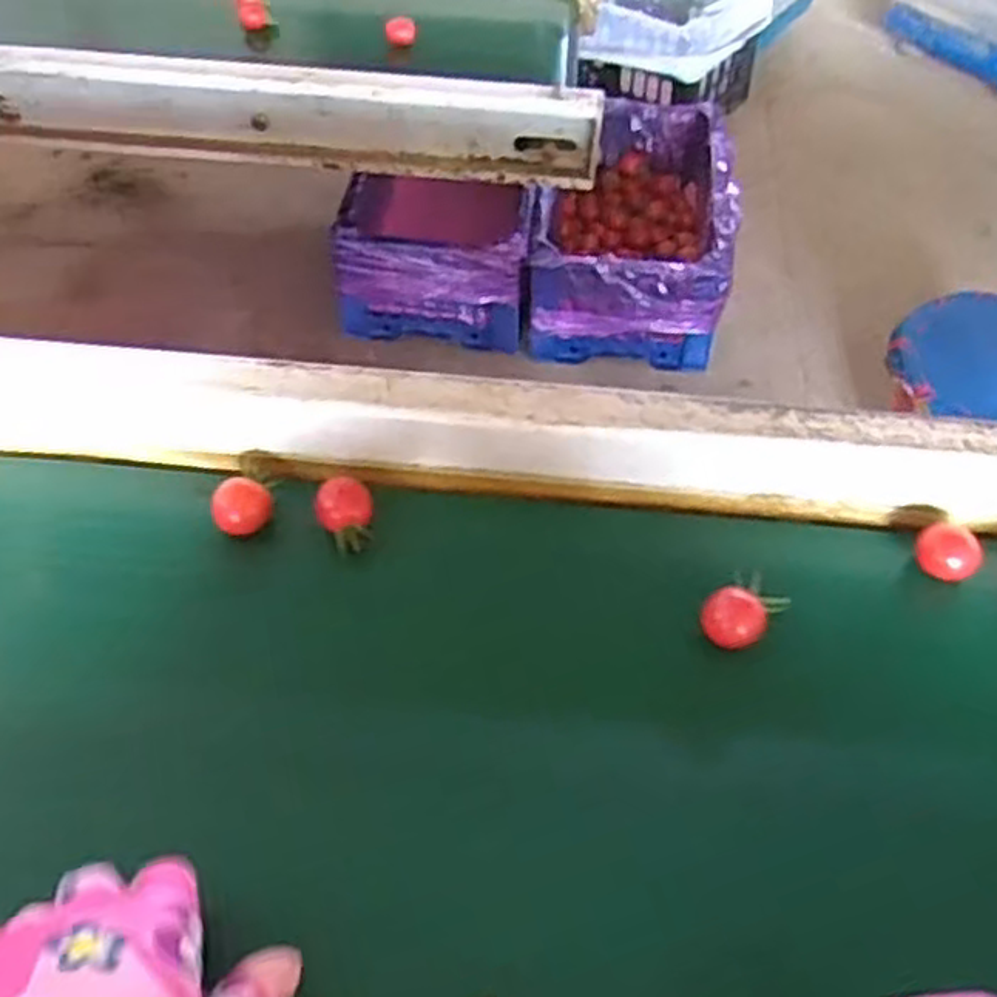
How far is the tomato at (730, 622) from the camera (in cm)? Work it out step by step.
Endpoints: (699, 617), (769, 617)
True span ≈ 3.4 cm
Apparent span = 769 - 699 = 70 px
Focal length ≈ 1020 px
Depth = focal length · true span / apparent span = 1020 · 3.4 / 70 = 49.5 cm
